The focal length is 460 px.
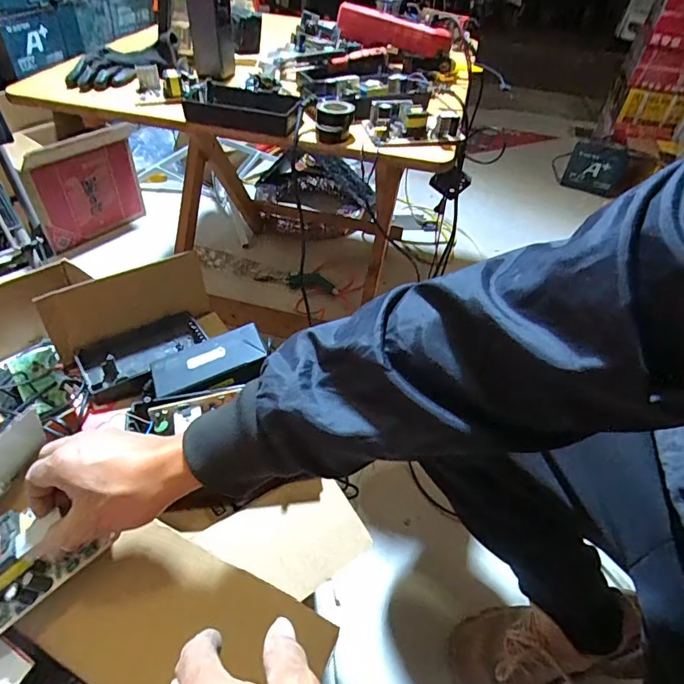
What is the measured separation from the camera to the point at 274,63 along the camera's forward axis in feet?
2.383

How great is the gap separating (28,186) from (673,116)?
1.985 meters

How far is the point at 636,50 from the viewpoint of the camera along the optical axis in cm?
152.1

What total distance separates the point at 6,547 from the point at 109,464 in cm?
14.7

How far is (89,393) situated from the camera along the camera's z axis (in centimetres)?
60.0

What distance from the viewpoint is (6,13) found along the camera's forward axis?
1.082 m

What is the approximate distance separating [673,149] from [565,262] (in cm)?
164.5

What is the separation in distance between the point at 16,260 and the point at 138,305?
0.545 metres

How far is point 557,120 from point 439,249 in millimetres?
1224

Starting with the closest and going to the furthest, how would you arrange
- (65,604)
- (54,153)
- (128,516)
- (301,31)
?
1. (128,516)
2. (65,604)
3. (301,31)
4. (54,153)

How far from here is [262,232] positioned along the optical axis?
1341 mm

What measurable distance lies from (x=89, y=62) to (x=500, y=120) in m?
1.881

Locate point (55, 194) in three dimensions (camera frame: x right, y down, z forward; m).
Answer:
(-0.719, -0.371, 1.133)

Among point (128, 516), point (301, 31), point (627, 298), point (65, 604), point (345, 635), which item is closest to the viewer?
point (627, 298)

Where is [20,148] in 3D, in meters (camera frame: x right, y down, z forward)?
(-0.804, -0.484, 1.122)

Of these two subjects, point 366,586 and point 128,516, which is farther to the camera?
point 366,586

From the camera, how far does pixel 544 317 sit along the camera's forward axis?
0.807 feet

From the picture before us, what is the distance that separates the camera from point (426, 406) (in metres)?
0.291

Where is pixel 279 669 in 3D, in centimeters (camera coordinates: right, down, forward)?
(-3.3, 17.1, 24.7)

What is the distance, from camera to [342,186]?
1434 millimetres

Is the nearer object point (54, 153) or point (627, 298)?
point (627, 298)

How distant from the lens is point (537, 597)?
1.917 ft

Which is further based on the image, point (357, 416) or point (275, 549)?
point (275, 549)
